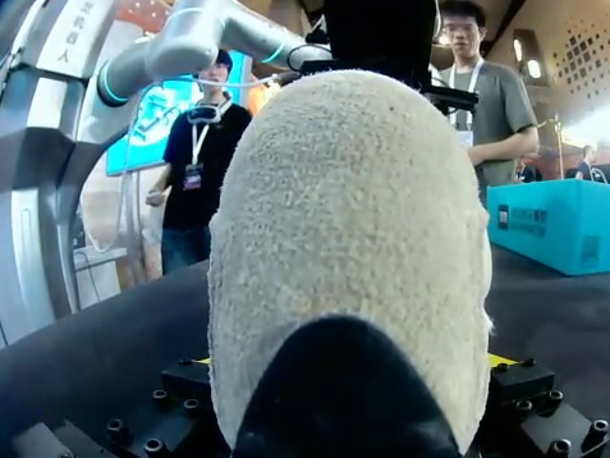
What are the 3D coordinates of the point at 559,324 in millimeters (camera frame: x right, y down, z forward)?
(207, 78, 137)

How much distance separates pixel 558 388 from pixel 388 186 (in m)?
0.154

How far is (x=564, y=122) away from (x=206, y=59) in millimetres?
6318

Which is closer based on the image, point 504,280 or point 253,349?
point 253,349

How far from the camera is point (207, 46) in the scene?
1.218 ft

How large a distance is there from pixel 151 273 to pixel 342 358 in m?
2.441

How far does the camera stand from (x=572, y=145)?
3.212 meters

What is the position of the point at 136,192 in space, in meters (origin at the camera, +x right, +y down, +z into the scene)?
(-1.330, -0.300, 1.789)

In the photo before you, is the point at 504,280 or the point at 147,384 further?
the point at 504,280

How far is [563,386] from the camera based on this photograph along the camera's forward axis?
0.075 metres

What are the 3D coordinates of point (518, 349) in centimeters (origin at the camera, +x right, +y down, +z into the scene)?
(14.3, 8.3, 12.7)

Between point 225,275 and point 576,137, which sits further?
point 576,137

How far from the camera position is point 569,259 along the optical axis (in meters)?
0.236

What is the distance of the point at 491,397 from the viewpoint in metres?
0.053

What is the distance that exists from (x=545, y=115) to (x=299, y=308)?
253.54 inches

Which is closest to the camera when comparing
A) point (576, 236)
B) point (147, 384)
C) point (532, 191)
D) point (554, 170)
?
point (147, 384)

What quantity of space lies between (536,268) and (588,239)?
0.333 ft

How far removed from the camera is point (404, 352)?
0.137 feet

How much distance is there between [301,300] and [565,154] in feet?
20.986

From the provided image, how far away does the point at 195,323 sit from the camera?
23.2 centimetres

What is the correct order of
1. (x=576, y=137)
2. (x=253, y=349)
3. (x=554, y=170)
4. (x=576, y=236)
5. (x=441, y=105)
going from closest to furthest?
(x=253, y=349) → (x=441, y=105) → (x=576, y=236) → (x=576, y=137) → (x=554, y=170)

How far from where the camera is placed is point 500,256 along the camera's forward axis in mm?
398

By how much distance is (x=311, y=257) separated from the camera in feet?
0.162
